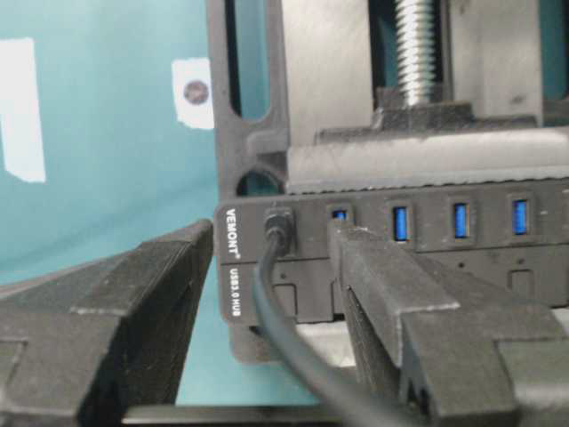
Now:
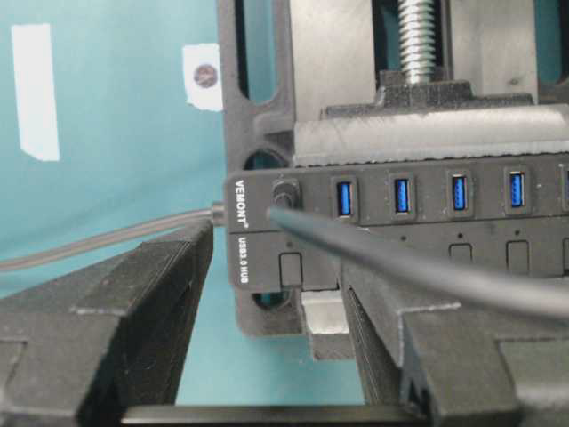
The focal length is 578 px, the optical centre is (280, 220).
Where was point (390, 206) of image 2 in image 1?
[388, 235]
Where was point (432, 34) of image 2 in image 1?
[432, 51]
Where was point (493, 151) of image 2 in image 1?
[496, 177]
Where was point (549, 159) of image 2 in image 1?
[555, 185]
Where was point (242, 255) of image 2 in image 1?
[233, 287]
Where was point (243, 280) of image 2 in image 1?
[235, 313]
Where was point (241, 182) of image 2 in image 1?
[232, 211]
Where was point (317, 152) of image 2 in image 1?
[312, 179]
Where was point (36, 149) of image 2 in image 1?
[21, 169]
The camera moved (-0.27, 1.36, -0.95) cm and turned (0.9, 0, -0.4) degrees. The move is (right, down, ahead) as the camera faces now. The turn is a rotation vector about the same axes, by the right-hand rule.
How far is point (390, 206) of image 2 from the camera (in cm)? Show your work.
Match in image 1: (388, 235)
Lens distortion: small
Without the rotation = (388, 235) rotated by (-0.9, 0, 0.4) degrees = (388, 245)
Disparity in y = 245 - 206 = 39 px
Pixels from centre = 245 - 220 = 25 px
Depth = (focal length * move down - pixels from centre * move ahead) / disparity = (578 * 1.36 - 25 * (-0.95)) / 39 = (786.08 - (-23.75)) / 39 = 809.83 / 39 = 20.8 cm
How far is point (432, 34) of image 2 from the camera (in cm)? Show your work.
Match in image 1: (432, 51)
Lens distortion: small
Without the rotation = (432, 51) rotated by (-0.9, 0, 0.4) degrees = (432, 62)
Disparity in y = 62 - 34 = 28 px
Pixels from centre = 62 - 220 = -158 px
Depth = (focal length * move down - pixels from centre * move ahead) / disparity = (578 * 1.36 - (-158) * (-0.95)) / 28 = (786.08 - 150.1) / 28 = 635.98 / 28 = 22.7 cm
